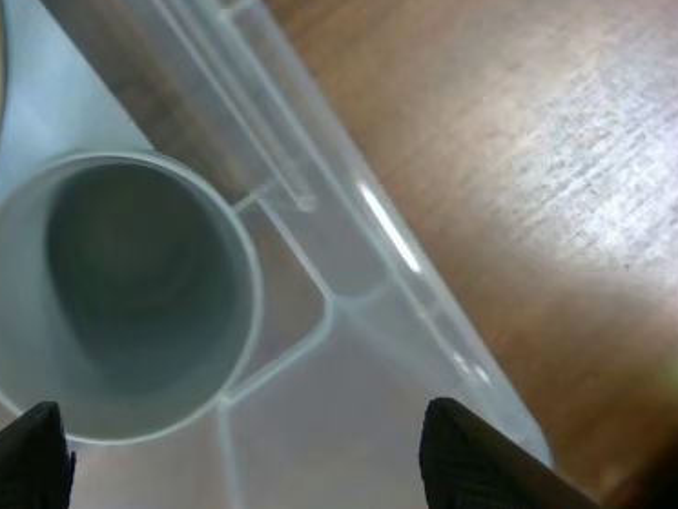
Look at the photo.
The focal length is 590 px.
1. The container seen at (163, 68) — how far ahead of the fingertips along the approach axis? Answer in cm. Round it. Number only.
18
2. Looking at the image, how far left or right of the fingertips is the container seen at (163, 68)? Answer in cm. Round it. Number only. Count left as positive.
4
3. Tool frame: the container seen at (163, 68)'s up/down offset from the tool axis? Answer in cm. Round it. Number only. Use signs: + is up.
2
